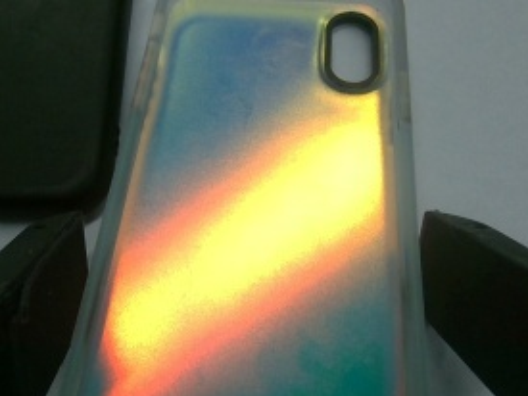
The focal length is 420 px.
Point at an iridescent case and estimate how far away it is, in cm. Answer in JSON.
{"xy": [248, 358], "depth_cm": 8.3}
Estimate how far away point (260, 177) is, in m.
0.100
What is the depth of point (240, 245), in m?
0.093
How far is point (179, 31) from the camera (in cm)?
12.6
